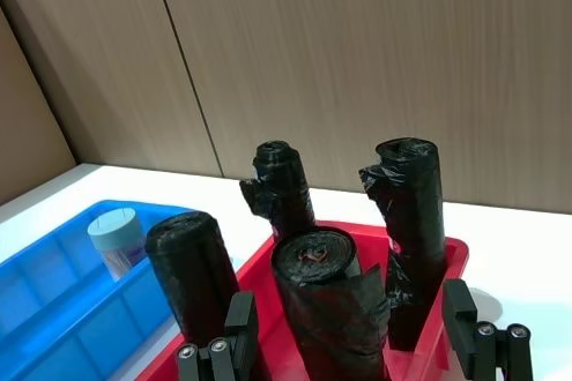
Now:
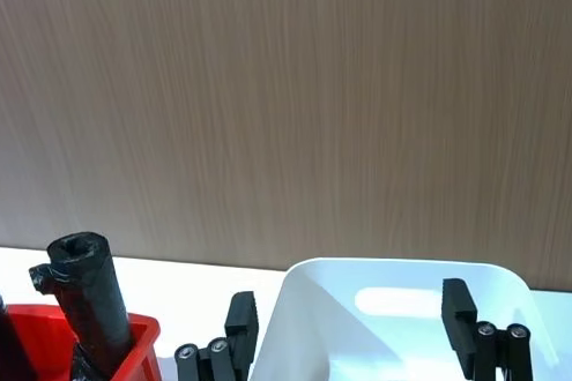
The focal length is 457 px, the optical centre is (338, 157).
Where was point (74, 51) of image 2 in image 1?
out of view
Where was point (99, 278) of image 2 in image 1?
[431, 183]
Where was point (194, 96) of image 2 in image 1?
[480, 10]
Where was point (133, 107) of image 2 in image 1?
[409, 31]
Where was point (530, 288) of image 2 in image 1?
out of view
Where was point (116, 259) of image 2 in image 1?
hidden
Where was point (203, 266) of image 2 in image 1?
[467, 205]
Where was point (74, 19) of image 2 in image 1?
out of view
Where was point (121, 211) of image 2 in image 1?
hidden
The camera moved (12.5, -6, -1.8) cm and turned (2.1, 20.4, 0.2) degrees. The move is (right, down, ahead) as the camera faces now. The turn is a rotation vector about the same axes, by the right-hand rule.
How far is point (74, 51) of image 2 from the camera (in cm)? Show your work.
Match in image 1: out of view, so can't triangulate
Estimated depth ≈ 47.6 cm
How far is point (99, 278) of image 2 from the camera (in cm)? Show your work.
Match in image 1: (431, 183)
Lens distortion: small
With the camera's turn undone = (431, 183) rotated by (-2.1, -20.4, -0.2) degrees = (267, 200)
Disparity in x = 267 - 99 = 168 px
Pixels from centre = 267 - 338 = -71 px
Depth = (focal length × move right - pixels from centre × move ahead) / disparity = (457 × 12.5 - (-71) × (-1.8)) / 168 = (5712.5 - 127.8) / 168 = 5584.7 / 168 = 33.2 cm
